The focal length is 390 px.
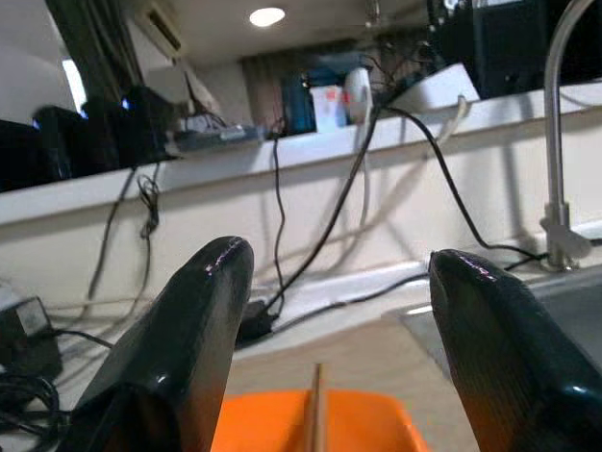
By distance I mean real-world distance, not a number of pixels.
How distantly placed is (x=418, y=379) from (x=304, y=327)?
0.18 metres

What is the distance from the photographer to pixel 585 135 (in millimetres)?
527

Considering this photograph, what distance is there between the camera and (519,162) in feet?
1.73

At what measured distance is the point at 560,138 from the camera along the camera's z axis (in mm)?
461

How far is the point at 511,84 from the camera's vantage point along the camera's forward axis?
57.8cm

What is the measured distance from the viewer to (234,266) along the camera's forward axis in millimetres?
88

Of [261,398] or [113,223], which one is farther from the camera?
[113,223]

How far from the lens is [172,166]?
0.47m

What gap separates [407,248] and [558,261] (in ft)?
0.61

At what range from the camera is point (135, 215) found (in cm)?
49.8

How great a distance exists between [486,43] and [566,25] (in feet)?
0.54

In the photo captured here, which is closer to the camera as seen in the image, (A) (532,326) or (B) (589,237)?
(A) (532,326)

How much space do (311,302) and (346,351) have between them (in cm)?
13.5

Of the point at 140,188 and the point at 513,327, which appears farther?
the point at 140,188

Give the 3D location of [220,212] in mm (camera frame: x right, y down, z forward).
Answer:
(-103, -17, 502)

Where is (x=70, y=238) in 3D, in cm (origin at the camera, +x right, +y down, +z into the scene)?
(-29.5, 1.6, 49.9)

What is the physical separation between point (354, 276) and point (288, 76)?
0.29 metres

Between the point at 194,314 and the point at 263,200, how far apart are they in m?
0.44

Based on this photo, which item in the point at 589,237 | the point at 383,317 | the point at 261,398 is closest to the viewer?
the point at 261,398

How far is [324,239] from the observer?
1.411ft

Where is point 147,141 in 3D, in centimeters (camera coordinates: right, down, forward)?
(-20.2, -11.1, 51.4)

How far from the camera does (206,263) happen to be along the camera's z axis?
0.08 metres

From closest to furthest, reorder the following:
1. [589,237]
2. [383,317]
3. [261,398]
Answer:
[261,398]
[383,317]
[589,237]
